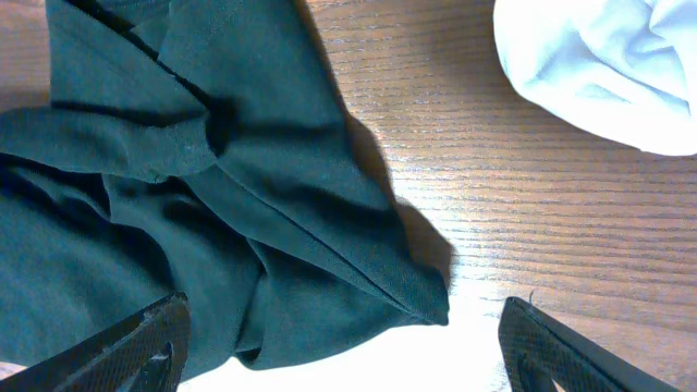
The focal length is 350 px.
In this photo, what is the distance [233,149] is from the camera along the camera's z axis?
19.2 centimetres

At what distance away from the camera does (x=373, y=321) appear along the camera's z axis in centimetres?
18.8

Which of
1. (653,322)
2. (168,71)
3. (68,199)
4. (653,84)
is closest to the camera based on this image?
(653,84)

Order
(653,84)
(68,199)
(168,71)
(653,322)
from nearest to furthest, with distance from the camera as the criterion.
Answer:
(653,84) → (653,322) → (168,71) → (68,199)

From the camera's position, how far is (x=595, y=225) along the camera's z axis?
0.566 feet

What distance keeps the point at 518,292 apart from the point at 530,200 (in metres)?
0.049

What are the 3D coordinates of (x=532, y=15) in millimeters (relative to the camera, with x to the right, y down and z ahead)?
(80, -77, 151)

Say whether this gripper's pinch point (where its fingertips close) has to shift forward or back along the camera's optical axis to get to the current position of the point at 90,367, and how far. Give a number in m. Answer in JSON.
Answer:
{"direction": "back", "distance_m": 0.035}

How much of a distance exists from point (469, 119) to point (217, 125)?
136 mm

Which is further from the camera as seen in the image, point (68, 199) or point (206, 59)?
point (68, 199)

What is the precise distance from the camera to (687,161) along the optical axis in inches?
6.29

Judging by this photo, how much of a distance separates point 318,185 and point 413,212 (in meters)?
0.053

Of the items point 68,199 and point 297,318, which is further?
point 68,199

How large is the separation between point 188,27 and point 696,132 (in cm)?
24.7

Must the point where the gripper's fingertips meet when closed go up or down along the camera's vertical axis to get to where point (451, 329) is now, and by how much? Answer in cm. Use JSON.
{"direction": "down", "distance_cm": 4.1}

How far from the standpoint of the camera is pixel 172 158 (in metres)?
0.197

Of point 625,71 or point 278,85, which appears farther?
point 278,85

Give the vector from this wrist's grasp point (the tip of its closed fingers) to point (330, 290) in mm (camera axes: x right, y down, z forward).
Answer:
(-8, 16, 94)

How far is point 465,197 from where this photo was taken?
0.185 meters

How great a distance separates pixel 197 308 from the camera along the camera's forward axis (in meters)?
0.203

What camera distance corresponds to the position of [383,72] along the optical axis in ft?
0.605

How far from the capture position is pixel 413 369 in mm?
208

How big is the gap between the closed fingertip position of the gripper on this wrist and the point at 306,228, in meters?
0.091

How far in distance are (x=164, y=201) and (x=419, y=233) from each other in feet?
0.495

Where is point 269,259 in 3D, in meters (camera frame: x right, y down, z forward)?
(-0.041, 0.035, 0.192)

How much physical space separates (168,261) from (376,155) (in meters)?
0.140

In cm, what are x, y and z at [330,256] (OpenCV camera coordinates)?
(-0.7, 3.1, 18.0)
